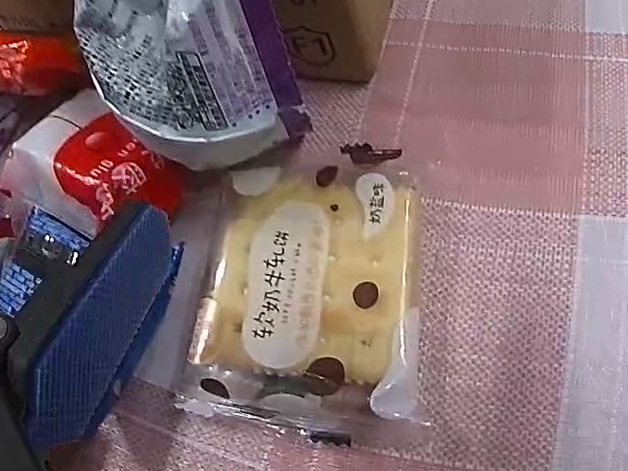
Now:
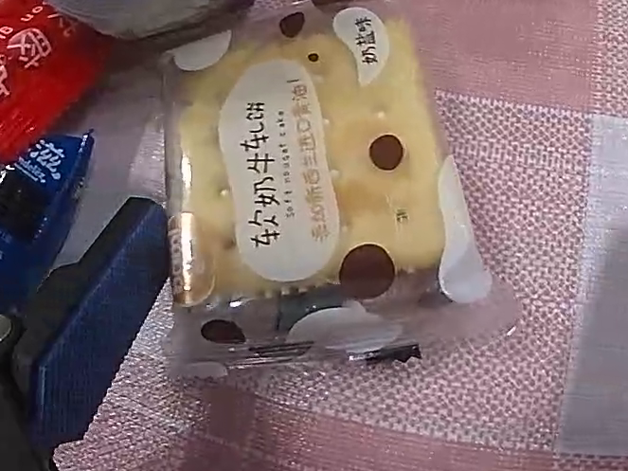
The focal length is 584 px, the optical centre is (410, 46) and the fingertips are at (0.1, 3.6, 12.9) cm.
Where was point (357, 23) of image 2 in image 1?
[374, 187]
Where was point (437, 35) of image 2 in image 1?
[449, 156]
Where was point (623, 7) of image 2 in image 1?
[606, 122]
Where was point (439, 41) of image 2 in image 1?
[451, 161]
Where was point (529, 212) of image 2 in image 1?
[526, 294]
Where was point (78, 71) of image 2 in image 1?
[166, 193]
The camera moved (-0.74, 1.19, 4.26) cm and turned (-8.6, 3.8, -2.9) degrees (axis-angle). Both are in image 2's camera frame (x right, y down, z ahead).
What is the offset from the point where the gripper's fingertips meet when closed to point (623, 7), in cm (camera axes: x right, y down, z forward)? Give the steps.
Same point in image 1: (606, 122)
Lens distortion: small
With the camera's turn undone = (606, 122) rotated by (8.6, -3.8, 2.9) degrees = (560, 42)
Parallax in x = 560 - 623 = -63 px
Pixels from centre = 560 - 410 = 150 px
Depth = (focal length * move right - pixels from centre * move ahead) / parallax = (584 * (-0.74) - 150 * 4.26) / (-63) = (-432.16 - 639) / (-63) = -1071.16 / (-63) = 17.0 cm
Right of the camera ≈ 6.5 cm
Down from the camera ≈ -1.2 cm
Offset = (right, down, depth) - fingertips = (6.5, -1.2, 17.0) - (0.1, 3.6, 12.9) = (6.4, -4.8, 4.1) cm
Between the fingers? no
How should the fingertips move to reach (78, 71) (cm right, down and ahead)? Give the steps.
Same point in image 1: (166, 193)
Lens distortion: too large to triangulate
Estimated depth ≈ 13.8 cm
Right of the camera ≈ -8.9 cm
Down from the camera ≈ 0.7 cm
Offset = (right, down, depth) - fingertips = (-8.9, 0.7, 13.8) - (0.1, 3.6, 12.9) = (-9.0, -2.9, 0.9) cm
Between the fingers? no
